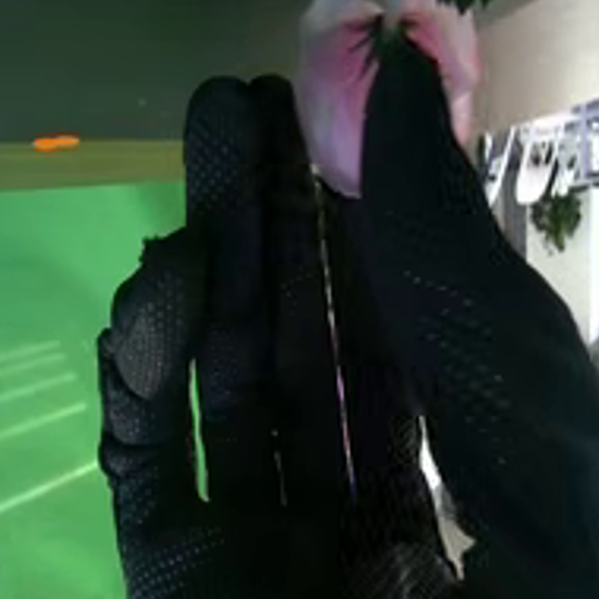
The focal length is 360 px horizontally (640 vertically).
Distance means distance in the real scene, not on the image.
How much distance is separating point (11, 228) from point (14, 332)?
0.16 meters

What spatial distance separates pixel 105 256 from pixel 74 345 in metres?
0.17

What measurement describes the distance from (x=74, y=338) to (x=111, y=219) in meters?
0.22

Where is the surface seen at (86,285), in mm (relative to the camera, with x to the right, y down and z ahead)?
(-610, -23, 1000)

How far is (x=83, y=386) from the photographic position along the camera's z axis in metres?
1.02

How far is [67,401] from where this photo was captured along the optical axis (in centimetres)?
100.6

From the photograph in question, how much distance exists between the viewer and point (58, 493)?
100.8 centimetres

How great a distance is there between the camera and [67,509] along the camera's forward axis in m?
1.02

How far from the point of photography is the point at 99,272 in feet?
3.31

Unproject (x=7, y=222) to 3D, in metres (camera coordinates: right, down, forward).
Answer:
(-0.772, -0.115, 0.917)

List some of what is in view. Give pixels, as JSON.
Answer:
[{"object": "pink flower", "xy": [338, 89]}]

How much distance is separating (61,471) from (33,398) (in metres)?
0.14

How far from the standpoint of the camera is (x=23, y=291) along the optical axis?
0.94 metres

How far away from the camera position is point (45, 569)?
39.37 inches

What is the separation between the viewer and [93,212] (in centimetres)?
98.7
